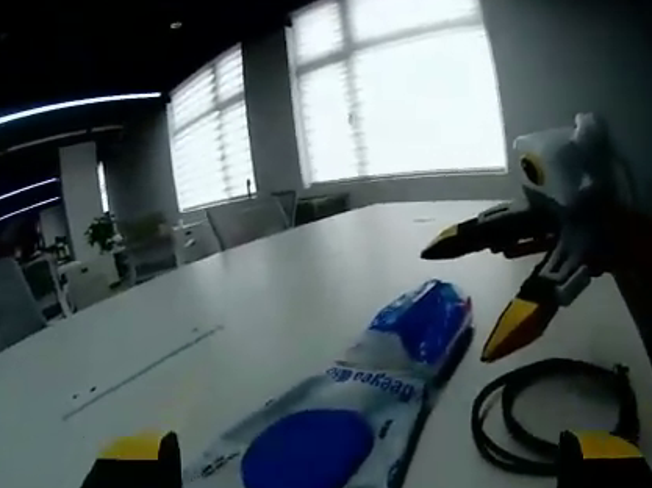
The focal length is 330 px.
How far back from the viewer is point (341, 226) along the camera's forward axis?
4.257 feet

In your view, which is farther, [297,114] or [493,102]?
[297,114]

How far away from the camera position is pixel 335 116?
2696 millimetres

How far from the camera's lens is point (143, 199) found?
4.760 m

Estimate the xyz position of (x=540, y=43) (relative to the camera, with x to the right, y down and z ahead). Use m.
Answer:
(1.308, -1.394, 1.551)

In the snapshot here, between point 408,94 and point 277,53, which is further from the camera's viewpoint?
point 277,53

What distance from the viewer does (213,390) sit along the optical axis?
325 millimetres

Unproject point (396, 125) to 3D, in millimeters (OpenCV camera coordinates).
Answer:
(508, -913, 2395)

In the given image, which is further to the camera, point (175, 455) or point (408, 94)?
point (408, 94)

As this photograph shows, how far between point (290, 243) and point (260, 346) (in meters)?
0.735

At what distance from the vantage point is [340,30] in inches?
95.92

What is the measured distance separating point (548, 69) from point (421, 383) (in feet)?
7.421

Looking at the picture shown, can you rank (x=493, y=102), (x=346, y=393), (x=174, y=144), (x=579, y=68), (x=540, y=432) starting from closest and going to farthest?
(x=540, y=432) → (x=346, y=393) → (x=579, y=68) → (x=493, y=102) → (x=174, y=144)

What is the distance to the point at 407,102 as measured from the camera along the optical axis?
229.1 centimetres

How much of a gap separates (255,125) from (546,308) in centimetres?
335.5

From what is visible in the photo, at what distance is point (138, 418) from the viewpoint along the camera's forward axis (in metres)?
0.282

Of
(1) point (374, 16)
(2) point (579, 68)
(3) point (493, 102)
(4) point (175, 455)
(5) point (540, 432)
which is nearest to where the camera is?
(4) point (175, 455)

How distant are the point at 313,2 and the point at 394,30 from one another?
92.3cm

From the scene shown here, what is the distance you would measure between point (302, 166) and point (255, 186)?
0.667 m

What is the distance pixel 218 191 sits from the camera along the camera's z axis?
12.515 ft

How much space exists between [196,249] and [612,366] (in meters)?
2.852

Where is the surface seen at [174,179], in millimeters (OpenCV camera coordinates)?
(-2166, -951, 4320)

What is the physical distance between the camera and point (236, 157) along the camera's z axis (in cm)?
348.2
